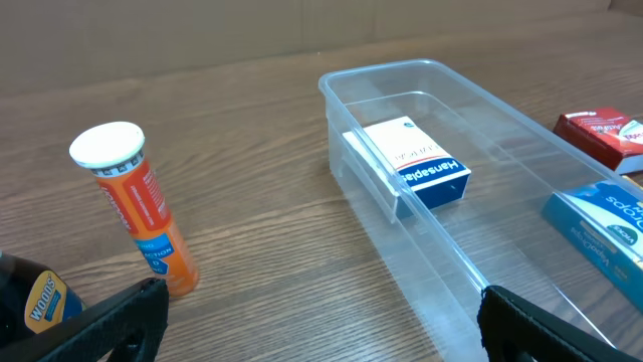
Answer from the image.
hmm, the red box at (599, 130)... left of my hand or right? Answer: right
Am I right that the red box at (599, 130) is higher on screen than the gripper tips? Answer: yes
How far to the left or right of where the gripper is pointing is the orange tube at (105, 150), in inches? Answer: left by 4.2
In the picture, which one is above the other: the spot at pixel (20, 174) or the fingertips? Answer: the spot at pixel (20, 174)
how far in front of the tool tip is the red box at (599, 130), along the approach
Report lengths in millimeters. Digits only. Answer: 282
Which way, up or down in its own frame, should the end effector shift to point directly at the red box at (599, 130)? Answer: down
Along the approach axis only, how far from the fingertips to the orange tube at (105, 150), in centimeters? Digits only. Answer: 8.0
